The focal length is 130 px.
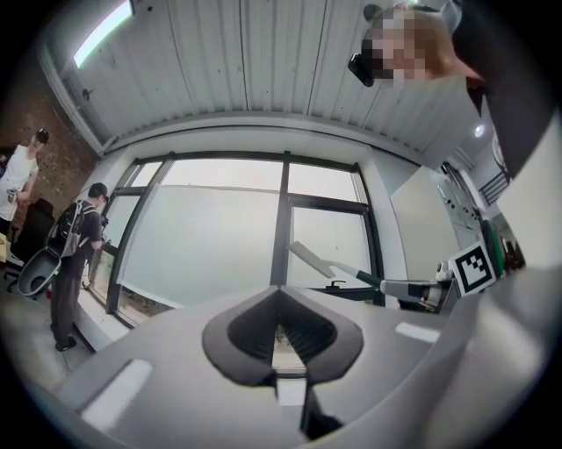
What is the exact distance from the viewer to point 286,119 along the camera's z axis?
1.199 metres

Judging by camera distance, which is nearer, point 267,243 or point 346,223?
point 267,243

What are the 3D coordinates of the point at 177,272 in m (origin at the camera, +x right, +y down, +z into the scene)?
(-0.861, 0.405, 0.905)

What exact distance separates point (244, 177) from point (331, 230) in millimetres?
1059

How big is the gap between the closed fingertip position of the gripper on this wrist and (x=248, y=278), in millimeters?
940

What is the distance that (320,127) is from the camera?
1.235 meters

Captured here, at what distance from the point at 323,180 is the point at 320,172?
13.2cm

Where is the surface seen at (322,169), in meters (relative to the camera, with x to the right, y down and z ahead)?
(0.518, -0.680, 1.549)

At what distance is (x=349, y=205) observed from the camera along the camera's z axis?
1168mm

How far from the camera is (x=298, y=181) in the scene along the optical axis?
1414 mm

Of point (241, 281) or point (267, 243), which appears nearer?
point (241, 281)

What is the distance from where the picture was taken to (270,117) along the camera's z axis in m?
1.193

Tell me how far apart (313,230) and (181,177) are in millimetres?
1666

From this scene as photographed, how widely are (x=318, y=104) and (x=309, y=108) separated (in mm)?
107

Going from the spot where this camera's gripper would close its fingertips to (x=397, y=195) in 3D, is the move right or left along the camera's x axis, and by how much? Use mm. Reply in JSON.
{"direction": "right", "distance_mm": 935}

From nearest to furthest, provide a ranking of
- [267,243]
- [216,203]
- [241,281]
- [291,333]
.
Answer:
1. [291,333]
2. [241,281]
3. [267,243]
4. [216,203]

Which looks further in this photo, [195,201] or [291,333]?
[195,201]

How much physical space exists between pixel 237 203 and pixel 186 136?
1180 mm

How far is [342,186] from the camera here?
1.456m

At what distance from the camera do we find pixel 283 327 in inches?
3.70

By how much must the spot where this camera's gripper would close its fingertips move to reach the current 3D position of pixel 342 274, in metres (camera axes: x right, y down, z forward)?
(0.500, 0.369, 0.887)

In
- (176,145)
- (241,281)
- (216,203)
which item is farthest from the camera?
(176,145)

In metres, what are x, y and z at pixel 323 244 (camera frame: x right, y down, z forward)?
(0.364, 0.176, 1.104)

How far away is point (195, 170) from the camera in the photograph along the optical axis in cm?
142.3

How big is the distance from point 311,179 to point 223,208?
0.995 m

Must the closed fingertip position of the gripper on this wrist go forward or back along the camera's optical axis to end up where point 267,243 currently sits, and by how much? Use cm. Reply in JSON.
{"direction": "forward", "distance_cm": 95.4}

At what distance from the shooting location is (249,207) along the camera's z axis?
3.940 ft
